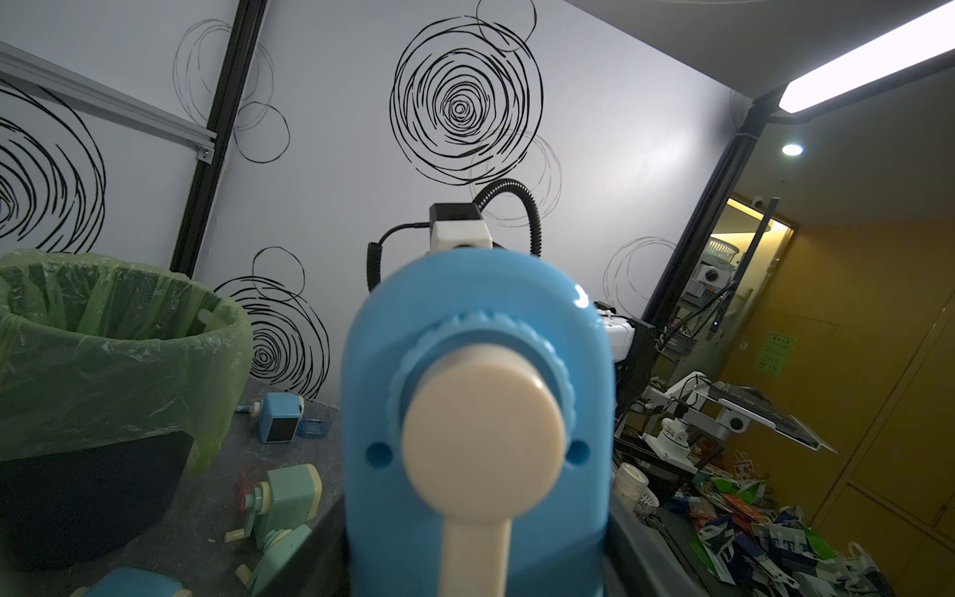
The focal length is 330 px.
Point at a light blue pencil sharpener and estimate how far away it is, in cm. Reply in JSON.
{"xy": [479, 365], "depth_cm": 5.9}
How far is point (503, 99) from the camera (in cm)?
70.3
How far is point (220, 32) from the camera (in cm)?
63.9
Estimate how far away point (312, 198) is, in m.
0.731
